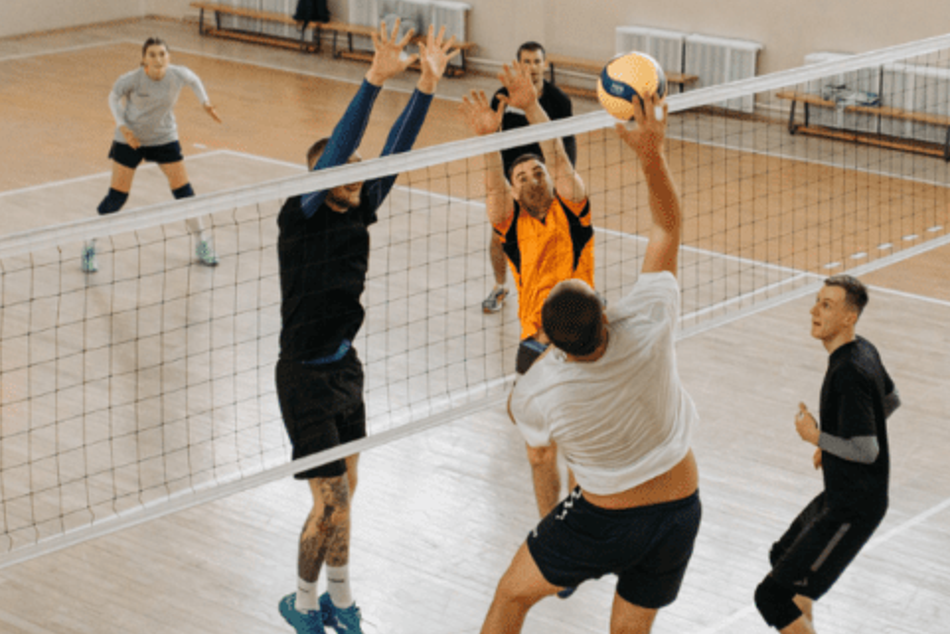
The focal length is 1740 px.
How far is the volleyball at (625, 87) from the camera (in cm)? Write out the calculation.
Edge pixels: (601, 104), (659, 64)
Actual size ≈ 22.2 cm
Size in pixels = √((659 − 601)² + (104 − 64)²) = 70 px
Depth = focal length × actual size / size in pixels = 1740 × 22.2 / 70 = 551.8 cm
